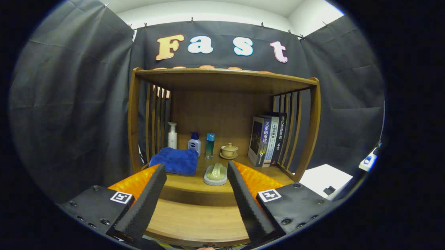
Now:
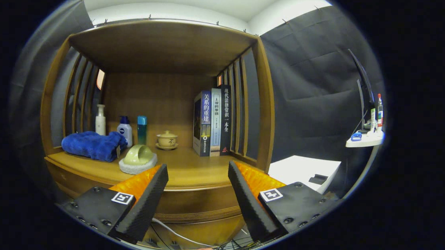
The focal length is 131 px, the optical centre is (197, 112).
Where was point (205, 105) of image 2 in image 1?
[266, 130]
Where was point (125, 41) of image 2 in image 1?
[199, 78]
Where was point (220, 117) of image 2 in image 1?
[275, 139]
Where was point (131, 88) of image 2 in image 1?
[197, 106]
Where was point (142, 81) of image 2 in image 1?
[207, 99]
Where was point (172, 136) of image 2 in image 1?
[234, 149]
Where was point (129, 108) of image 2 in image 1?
[195, 122]
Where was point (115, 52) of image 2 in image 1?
[186, 82]
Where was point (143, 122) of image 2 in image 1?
[212, 139]
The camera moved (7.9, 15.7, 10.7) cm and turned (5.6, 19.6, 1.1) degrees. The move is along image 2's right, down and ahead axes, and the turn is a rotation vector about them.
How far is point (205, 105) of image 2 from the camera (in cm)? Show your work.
Match in image 1: (266, 130)
Lens distortion: too large to triangulate
Depth by eye ~ 42.7 cm
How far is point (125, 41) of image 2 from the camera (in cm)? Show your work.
Match in image 1: (199, 78)
Lens distortion: too large to triangulate
Depth by eye ~ 28.4 cm
